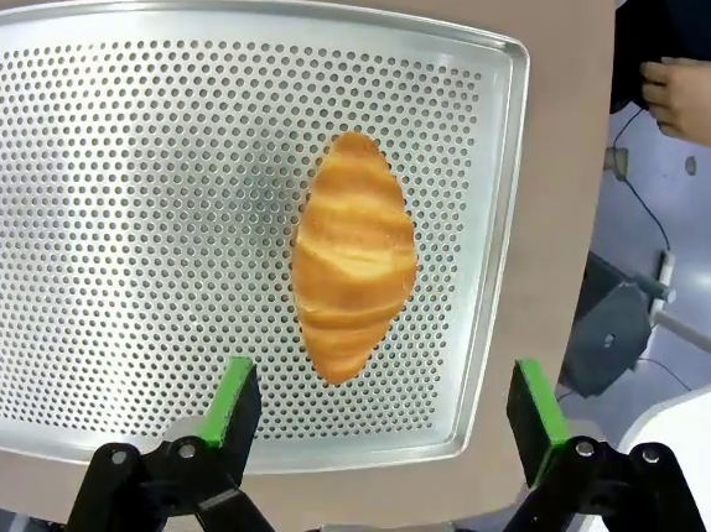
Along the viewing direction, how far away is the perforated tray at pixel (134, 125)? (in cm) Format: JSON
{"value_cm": 22.0}

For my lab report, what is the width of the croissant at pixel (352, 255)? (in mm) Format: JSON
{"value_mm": 67}

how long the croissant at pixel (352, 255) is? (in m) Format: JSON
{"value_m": 0.141}

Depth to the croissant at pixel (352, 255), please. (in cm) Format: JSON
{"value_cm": 22.2}

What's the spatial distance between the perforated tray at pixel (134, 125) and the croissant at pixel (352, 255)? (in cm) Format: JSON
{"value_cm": 14.4}

